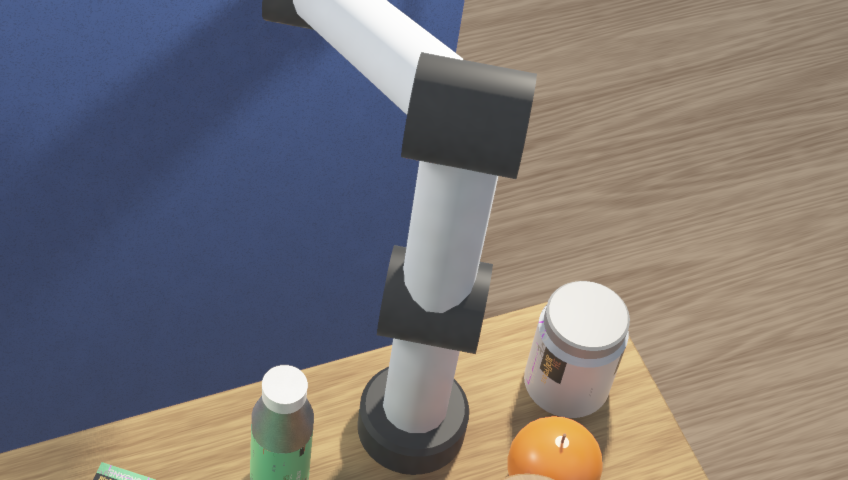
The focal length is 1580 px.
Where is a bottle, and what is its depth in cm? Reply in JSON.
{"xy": [282, 427], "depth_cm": 106.1}
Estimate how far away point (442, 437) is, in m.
1.153
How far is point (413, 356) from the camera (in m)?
1.077
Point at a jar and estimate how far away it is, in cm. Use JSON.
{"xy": [577, 349], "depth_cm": 114.1}
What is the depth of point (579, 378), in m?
1.164
